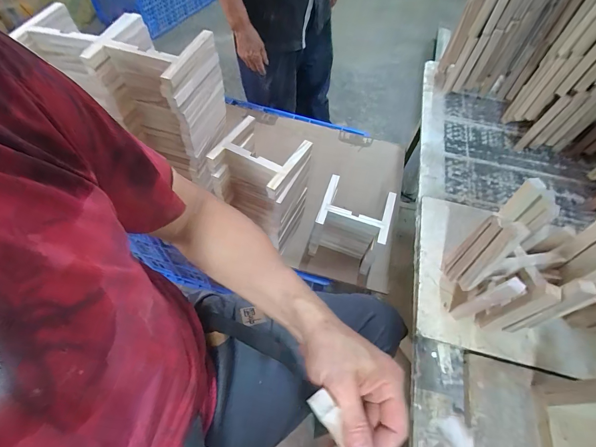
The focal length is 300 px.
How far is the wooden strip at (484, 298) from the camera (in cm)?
45.1
